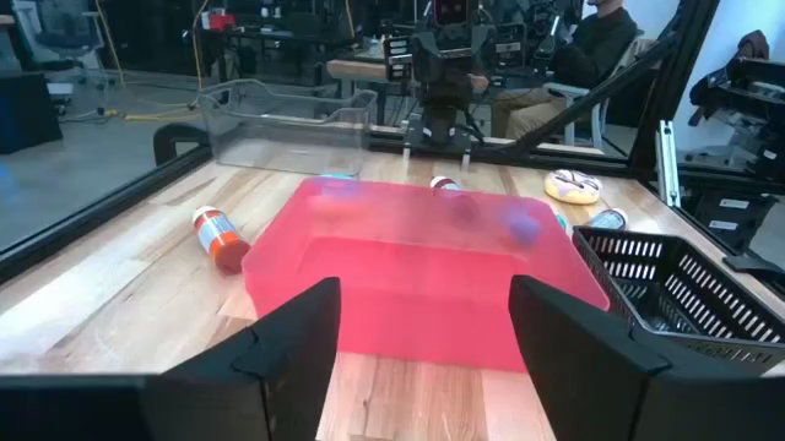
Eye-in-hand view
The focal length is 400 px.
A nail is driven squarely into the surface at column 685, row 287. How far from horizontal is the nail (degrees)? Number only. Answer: 10
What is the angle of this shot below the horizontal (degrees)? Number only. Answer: 27
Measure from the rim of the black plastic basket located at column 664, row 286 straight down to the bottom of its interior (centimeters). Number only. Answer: 5.5
